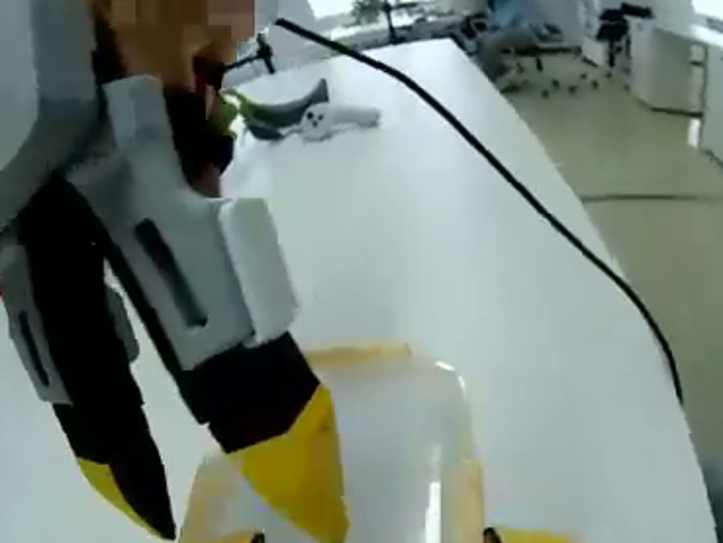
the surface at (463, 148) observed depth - 534 mm
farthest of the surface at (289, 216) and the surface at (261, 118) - the surface at (261, 118)
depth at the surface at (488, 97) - 712 mm
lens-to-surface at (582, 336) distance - 253 mm
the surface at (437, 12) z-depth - 2957 mm
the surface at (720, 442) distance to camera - 805 mm
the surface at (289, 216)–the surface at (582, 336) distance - 344 mm
